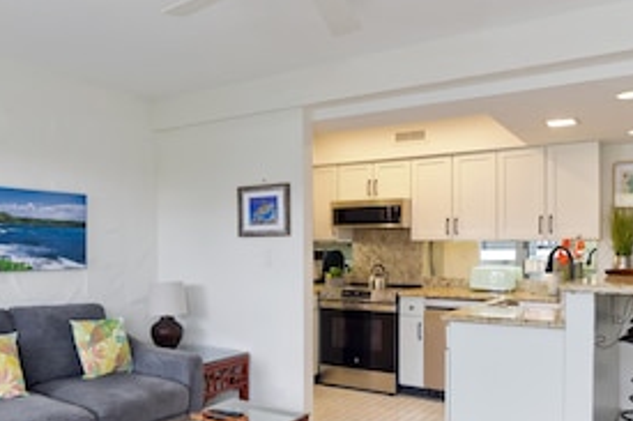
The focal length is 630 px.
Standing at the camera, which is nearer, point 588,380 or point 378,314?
point 588,380

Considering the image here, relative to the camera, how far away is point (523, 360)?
3.29m

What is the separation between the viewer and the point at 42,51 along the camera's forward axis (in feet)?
12.2

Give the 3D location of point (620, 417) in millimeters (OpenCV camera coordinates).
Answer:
(2171, 1498, 4520)

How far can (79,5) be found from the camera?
3.04 m

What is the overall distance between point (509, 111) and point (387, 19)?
1.14 m

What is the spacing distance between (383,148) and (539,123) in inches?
71.9

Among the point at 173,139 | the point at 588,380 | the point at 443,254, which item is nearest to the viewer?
the point at 588,380

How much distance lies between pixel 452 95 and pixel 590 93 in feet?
2.41

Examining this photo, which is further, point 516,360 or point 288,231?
point 288,231

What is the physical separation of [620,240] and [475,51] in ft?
7.18

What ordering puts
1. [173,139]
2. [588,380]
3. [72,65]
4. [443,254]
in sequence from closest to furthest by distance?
[588,380]
[72,65]
[173,139]
[443,254]

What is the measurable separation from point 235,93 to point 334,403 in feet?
8.30

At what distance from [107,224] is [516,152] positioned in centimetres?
322

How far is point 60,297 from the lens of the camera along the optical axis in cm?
403

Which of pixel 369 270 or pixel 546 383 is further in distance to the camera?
pixel 369 270

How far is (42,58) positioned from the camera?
3.84 meters

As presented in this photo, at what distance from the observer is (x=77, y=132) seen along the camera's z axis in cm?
424

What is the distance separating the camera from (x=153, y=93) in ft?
15.2

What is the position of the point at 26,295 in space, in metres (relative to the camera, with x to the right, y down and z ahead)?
(-1.82, 0.54, 3.82)

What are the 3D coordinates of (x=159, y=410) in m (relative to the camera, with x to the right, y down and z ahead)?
(-0.88, 1.12, 3.40)

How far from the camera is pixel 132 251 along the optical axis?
4.59 meters

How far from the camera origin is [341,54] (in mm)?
3800
